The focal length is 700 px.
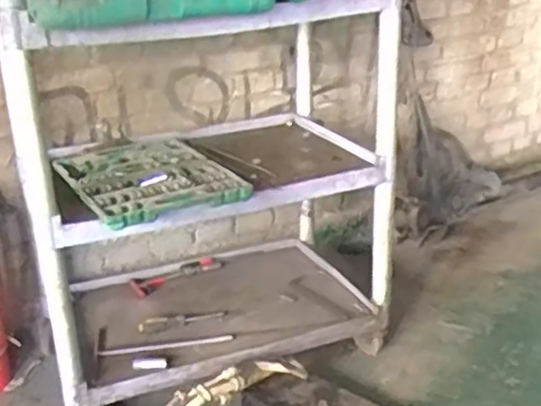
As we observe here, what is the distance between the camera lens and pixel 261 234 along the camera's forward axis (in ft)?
6.25

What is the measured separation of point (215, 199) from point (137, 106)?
57.9 cm

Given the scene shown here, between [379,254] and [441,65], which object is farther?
[441,65]

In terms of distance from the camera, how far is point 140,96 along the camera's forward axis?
1672 millimetres

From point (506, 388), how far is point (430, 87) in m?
0.93

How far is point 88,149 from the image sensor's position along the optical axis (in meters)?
1.45

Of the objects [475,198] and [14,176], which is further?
[475,198]

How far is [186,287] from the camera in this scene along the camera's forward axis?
63.66 inches

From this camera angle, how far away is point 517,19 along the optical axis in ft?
7.28

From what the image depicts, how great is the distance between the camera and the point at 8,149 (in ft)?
4.88

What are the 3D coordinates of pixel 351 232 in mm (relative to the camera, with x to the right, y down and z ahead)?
(237, 87, 2082)

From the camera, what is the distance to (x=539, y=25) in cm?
225.6

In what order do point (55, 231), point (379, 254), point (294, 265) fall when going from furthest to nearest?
point (294, 265)
point (379, 254)
point (55, 231)

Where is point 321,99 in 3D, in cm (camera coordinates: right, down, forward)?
(13.8, -27.8, 189.9)

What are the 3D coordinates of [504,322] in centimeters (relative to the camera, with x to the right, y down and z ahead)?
(53.9, 27.7, 164.4)

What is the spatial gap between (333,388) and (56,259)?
0.59 meters

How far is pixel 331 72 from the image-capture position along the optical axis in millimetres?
1905

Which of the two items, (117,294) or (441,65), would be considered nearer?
(117,294)

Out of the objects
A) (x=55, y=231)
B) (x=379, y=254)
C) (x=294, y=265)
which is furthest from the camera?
(x=294, y=265)

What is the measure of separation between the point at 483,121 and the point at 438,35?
391 mm

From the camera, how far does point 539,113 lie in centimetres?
235.7

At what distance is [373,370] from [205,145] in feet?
1.94

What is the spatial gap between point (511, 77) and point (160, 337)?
1.47m
